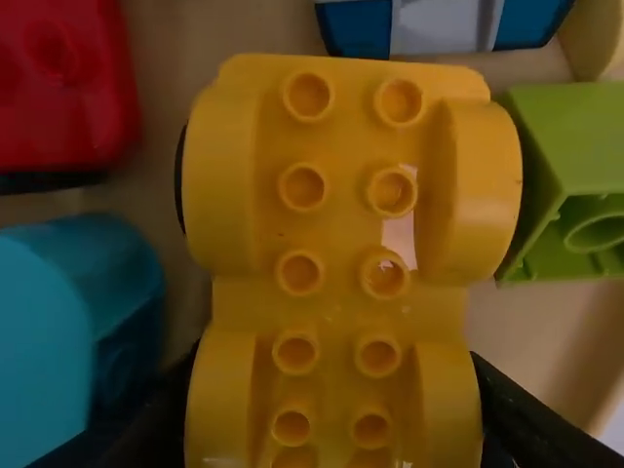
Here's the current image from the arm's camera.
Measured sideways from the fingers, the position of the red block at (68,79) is 1.8 inches to the left.
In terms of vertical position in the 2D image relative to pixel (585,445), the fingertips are further up.
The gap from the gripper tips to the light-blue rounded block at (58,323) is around 2.3 inches.
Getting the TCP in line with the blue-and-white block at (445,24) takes 1.0 inches to the right and 3.1 inches up.
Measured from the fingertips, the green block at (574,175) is 2.7 inches away.
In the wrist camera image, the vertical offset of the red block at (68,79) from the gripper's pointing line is 2.7 inches up.
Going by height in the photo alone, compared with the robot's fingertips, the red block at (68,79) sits higher.
